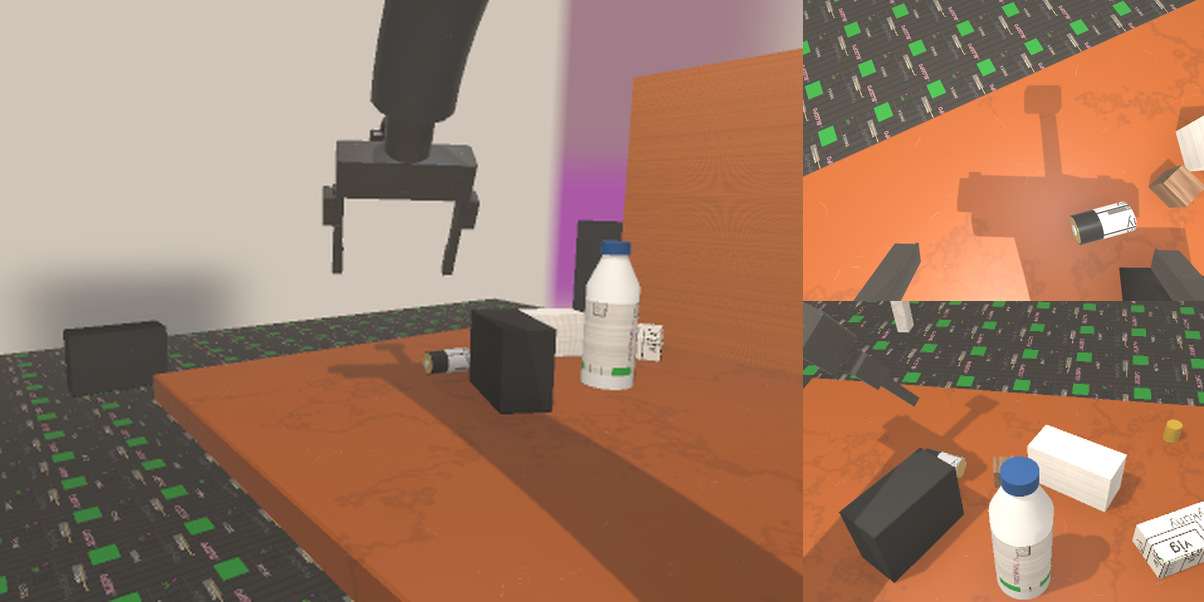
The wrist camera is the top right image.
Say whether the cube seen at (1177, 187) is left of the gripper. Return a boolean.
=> False
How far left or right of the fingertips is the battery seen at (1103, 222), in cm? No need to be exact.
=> 6 cm to the right or so.
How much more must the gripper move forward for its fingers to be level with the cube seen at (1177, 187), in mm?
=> About 100 mm along the axis.
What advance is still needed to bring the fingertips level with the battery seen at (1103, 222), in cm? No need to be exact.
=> About 8 cm along the axis.
